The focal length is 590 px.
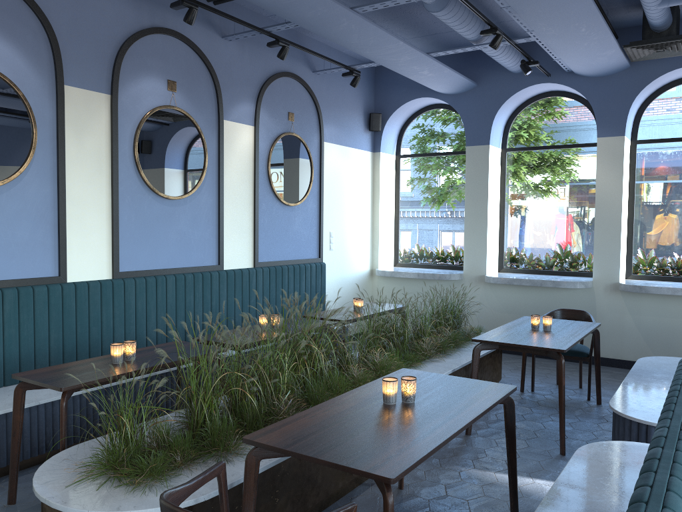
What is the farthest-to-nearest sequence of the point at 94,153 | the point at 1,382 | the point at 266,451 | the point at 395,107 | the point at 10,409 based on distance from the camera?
the point at 395,107
the point at 94,153
the point at 1,382
the point at 10,409
the point at 266,451

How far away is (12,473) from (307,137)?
16.1ft

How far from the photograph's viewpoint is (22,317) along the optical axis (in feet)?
14.0

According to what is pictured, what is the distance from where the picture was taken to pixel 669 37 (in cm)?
575

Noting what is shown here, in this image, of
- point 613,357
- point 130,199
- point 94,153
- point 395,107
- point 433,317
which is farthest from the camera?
point 395,107

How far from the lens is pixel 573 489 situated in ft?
8.72

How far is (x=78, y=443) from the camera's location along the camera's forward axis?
13.8 feet

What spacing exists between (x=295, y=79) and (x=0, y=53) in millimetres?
3418

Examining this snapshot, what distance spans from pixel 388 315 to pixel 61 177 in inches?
108

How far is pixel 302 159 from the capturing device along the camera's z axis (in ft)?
23.3

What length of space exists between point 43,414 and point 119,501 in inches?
71.6

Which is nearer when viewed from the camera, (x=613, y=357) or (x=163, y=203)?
(x=163, y=203)

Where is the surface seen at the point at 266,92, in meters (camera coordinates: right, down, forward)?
(-0.83, -1.81, 6.54)

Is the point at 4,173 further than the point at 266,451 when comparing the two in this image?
Yes

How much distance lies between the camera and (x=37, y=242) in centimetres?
443

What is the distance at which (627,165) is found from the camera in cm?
701

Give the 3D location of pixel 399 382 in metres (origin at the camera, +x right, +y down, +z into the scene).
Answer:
(0.32, 0.70, 3.28)

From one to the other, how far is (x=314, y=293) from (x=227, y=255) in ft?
5.07

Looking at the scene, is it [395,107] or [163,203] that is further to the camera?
[395,107]

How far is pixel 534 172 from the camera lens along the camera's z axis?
782 cm

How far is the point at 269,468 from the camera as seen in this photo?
285 cm

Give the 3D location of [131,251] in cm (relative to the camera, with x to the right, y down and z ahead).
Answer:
(-182, -4, 513)

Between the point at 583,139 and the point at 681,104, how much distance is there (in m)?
1.11
